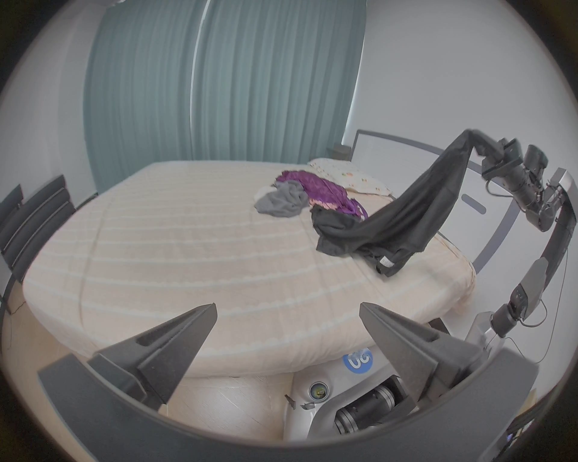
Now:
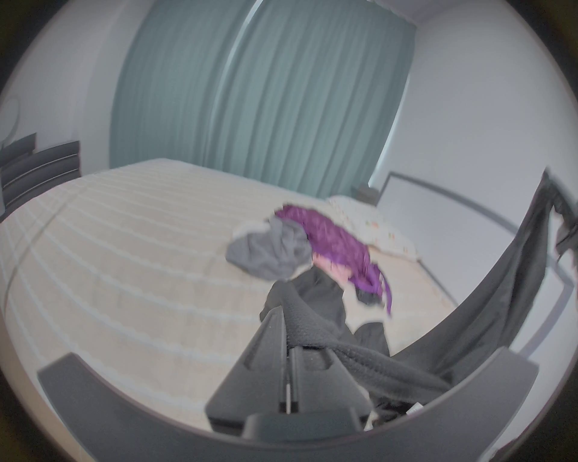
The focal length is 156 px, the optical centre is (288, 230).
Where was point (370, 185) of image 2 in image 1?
[343, 143]
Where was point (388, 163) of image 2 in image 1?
[355, 123]
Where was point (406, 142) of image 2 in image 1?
[367, 101]
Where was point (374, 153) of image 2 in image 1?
[341, 116]
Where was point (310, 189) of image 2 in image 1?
[291, 158]
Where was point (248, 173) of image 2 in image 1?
[233, 157]
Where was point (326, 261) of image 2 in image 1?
[319, 202]
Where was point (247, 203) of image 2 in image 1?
[250, 179]
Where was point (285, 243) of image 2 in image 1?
[292, 193]
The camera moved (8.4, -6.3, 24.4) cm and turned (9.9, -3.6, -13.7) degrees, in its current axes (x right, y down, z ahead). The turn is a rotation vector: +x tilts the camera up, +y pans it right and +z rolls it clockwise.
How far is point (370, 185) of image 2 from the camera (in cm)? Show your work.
Match in image 1: (343, 143)
Lens distortion: too large to triangulate
Depth by eye ≈ 149.1 cm
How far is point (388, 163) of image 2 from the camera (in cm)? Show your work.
Match in image 1: (355, 123)
Lens distortion: too large to triangulate
Depth by eye ≈ 124.7 cm
